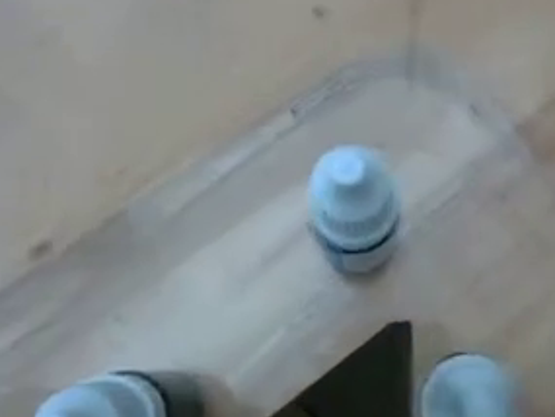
Could you work out the distance between the surface at (261, 340) and the surface at (441, 65)? I need it in centimeters. Tell me briefly.
Answer:
Roughly 8 centimetres.
I'd like the distance from the camera to the surface at (256, 121). I need it in centimeters. Answer in a sentence.
Answer:
The surface at (256, 121) sits about 17 centimetres away.
Find the distance between the surface at (117, 133) and the camera. I need it in centimeters. Tell me briefly.
Answer:
Roughly 17 centimetres.
